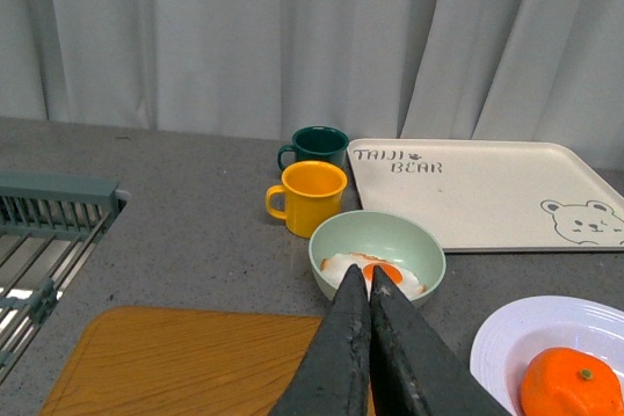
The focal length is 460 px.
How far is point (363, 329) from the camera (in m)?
0.08
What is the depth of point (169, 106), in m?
0.76
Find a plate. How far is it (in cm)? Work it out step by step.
Pixel: (485, 196)
Edges: (360, 195), (619, 195)
Size in the image = 619 - 360 = 259 px
Actual size ≈ 38.1 cm
Distance from the camera = focal length · actual size / size in the image = 460 · 38.1 / 259 = 67.7 cm
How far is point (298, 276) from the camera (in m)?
0.50
